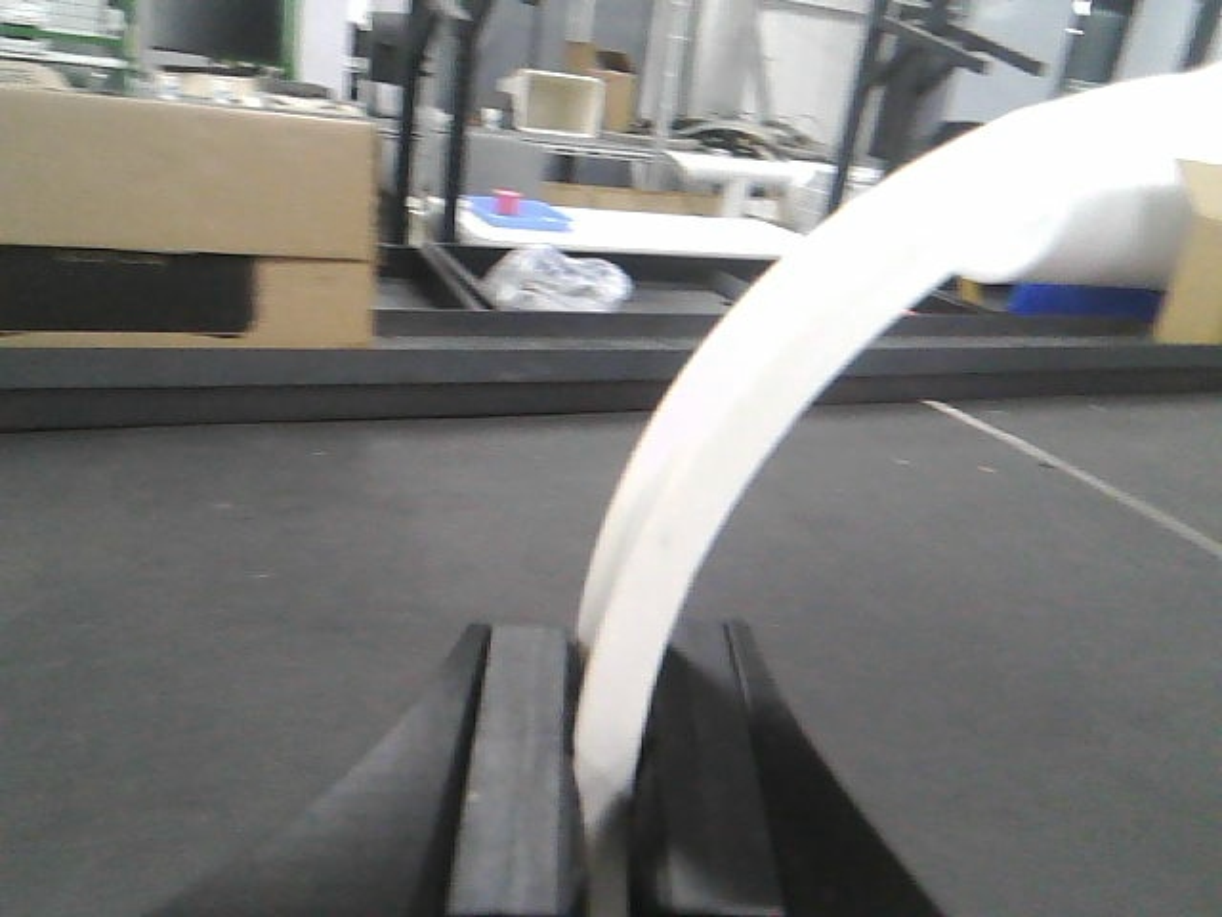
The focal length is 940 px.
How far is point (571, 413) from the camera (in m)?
1.07
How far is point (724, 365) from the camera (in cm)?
10.7
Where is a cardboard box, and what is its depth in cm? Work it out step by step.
Location: (128, 195)
Endpoints: (187, 344), (189, 103)
Size in the image = sqrt((189 - 187)^2 + (344 - 103)^2) = 241 px
Real size: about 23.0 cm
Depth = focal length * real size / size in the image = 940 * 23.0 / 241 = 89.7 cm
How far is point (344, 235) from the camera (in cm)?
90.3
